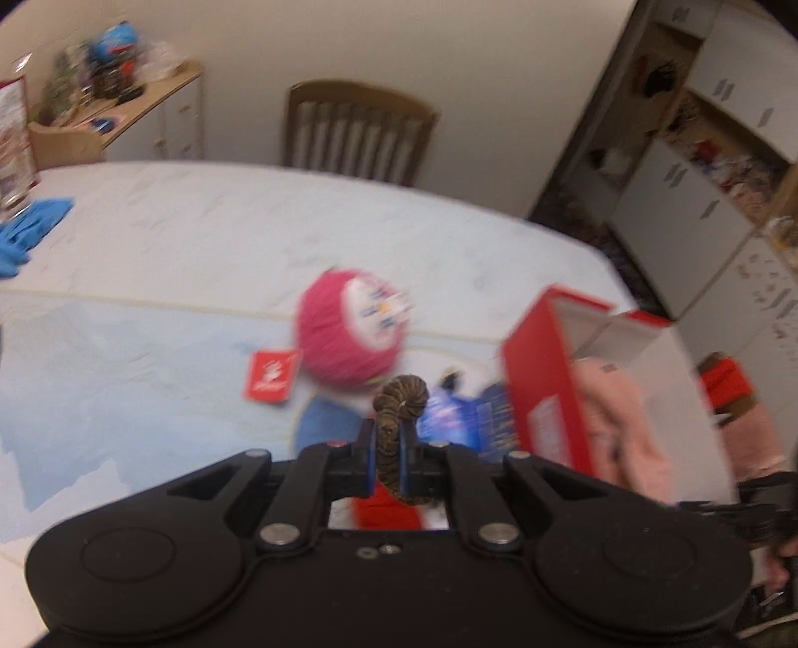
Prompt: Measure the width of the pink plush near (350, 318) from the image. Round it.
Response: 4 inches

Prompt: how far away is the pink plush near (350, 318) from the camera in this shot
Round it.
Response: 11 inches

